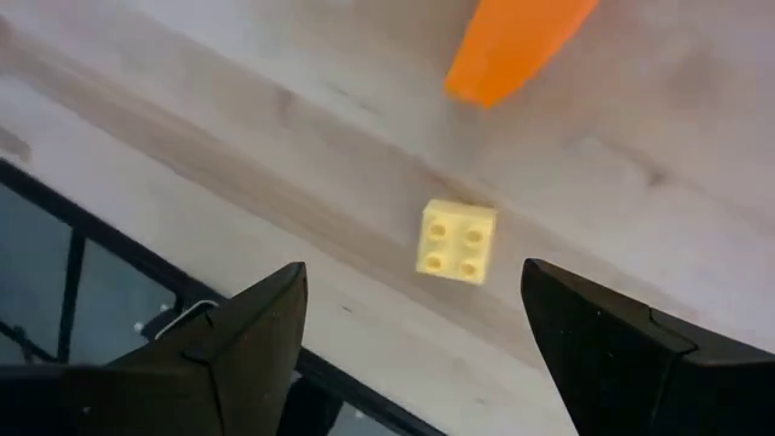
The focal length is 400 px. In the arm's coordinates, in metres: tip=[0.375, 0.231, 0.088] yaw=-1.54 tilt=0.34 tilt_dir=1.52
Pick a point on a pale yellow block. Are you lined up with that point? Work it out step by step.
Pale yellow block: at (458, 224)
Spot straight below the gripper: (469, 202)
Error right in the image ≈ -0.003 m
Error up in the image ≈ -0.008 m
Image right, in the arm's axes = (cos(yaw), sin(yaw)) = (cos(-1.54), sin(-1.54)) = (0.031, -1.000)
Image up, in the arm's axes = (-sin(yaw), cos(yaw)) = (1.000, 0.031)
Move = error right · image right + error up · image up = -0.003 · (0.031, -1.000) + (-0.008) · (1.000, 0.031) = (-0.008, 0.003) m
Target = tip + move = (0.375, 0.231) + (-0.008, 0.003) = (0.367, 0.234) m
Distance to move = √((-0.008)² + 0.003²) = 0.009 m
Lined up (within 0.02 m)? 0.009 < 0.02, so yes
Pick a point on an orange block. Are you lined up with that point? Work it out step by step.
Orange block: at (521, 29)
Spot straight below the gripper: (469, 202)
Error right in the image ≈ 0.017 m
Error up in the image ≈ 0.070 m
Image right, in the arm's axes = (cos(yaw), sin(yaw)) = (cos(-1.54), sin(-1.54)) = (0.031, -1.000)
Image up, in the arm's axes = (-sin(yaw), cos(yaw)) = (1.000, 0.031)
Move = error right · image right + error up · image up = 0.017 · (0.031, -1.000) + 0.070 · (1.000, 0.031) = (0.071, -0.015) m
Target = tip + move = (0.375, 0.231) + (0.071, -0.015) = (0.446, 0.216) m
Distance to move = √(0.071² + (-0.015)²) = 0.073 m
Lined up (within 0.02 m)? 0.073 ≥ 0.02, so no
